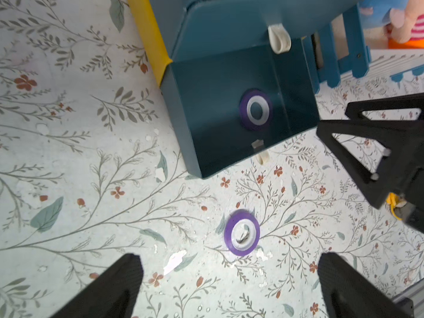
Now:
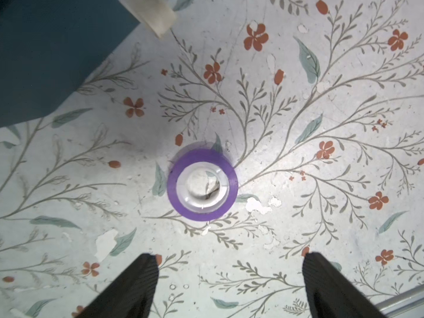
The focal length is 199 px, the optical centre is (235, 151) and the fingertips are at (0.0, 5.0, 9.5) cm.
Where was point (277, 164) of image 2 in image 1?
[275, 232]
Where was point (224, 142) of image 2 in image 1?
[256, 212]
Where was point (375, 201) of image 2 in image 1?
[312, 267]
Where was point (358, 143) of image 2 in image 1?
[307, 231]
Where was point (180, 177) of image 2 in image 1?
[235, 225]
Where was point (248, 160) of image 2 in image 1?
[264, 225]
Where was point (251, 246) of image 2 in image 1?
[252, 283]
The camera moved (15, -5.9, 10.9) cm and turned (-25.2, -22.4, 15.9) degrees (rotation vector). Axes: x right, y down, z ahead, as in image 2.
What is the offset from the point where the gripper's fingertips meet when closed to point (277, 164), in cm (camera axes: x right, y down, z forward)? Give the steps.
Match in image 1: (275, 232)
Lens distortion: small
With the camera's turn undone = (275, 232) rotated by (25.2, 22.4, -15.9) degrees = (374, 119)
Shift in x = 374 - 277 = 97 px
Pixels from centre = 374 - 235 = 139 px
Depth = (focal length * move right - pixels from centre * move ahead) / shift = (199 * 15 - 139 * 10.9) / 97 = (2985 - 1515.1) / 97 = 1469.9 / 97 = 15.2 cm
Right of the camera = (x - centre x) * depth / focal length = (277 - 235) * 15.2 / 199 = 3.2 cm
Down from the camera = (y - centre y) * depth / focal length = (164 - 151) * 15.2 / 199 = 1.0 cm
From the fingertips = (right, down, depth) - fingertips = (3.2, 1.0, 15.2) - (0.0, 5.0, 9.5) = (3.2, -4.0, 5.7) cm
Would closing now pinch that exact spot? no
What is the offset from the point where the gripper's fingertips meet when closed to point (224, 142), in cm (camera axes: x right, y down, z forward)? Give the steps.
Match in image 1: (256, 212)
Lens distortion: small
With the camera's turn undone = (256, 212) rotated by (25.2, 22.4, -15.9) degrees = (347, 104)
Shift in x = 347 - 224 = 123 px
Pixels from centre = 347 - 235 = 112 px
Depth = (focal length * move right - pixels from centre * move ahead) / shift = (199 * 15 - 112 * 10.9) / 123 = (2985 - 1220.8) / 123 = 1764.2 / 123 = 14.3 cm
Right of the camera = (x - centre x) * depth / focal length = (224 - 235) * 14.3 / 199 = -0.8 cm
Down from the camera = (y - centre y) * depth / focal length = (142 - 151) * 14.3 / 199 = -0.6 cm
From the fingertips = (right, down, depth) - fingertips = (-0.8, -0.6, 14.3) - (0.0, 5.0, 9.5) = (-0.8, -5.6, 4.8) cm
Would closing now pinch that exact spot? no
